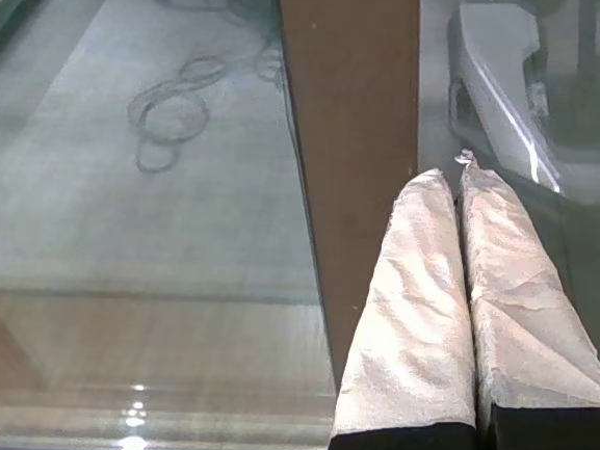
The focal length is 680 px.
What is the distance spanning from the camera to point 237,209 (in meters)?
0.65

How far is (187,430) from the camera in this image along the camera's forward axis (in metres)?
1.06

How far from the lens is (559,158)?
562 millimetres

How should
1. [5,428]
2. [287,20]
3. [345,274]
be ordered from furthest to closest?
1. [5,428]
2. [345,274]
3. [287,20]

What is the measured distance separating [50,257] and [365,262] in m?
0.35

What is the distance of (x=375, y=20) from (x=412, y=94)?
5.9cm

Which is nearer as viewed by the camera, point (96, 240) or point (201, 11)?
point (201, 11)

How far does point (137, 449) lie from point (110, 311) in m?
0.43

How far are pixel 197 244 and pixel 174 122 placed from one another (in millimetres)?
165

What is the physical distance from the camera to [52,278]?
2.501ft

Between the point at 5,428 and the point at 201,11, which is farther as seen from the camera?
the point at 5,428

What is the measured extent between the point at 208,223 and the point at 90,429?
61.6 centimetres

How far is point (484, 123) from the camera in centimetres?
53.3

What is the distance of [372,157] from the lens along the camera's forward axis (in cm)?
47.9

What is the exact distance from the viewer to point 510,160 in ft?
1.85

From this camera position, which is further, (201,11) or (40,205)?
(40,205)

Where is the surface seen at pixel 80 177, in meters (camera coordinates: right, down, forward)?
(-0.193, -0.043, 0.639)

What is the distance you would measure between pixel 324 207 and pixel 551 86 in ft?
0.65

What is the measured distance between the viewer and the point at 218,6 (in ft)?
1.54

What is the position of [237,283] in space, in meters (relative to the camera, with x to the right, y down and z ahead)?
(-0.064, 0.062, 0.737)

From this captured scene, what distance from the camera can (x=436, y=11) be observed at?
1.498ft

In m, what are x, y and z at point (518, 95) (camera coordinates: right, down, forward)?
(0.170, -0.102, 0.510)

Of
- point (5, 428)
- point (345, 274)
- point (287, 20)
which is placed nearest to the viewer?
point (287, 20)
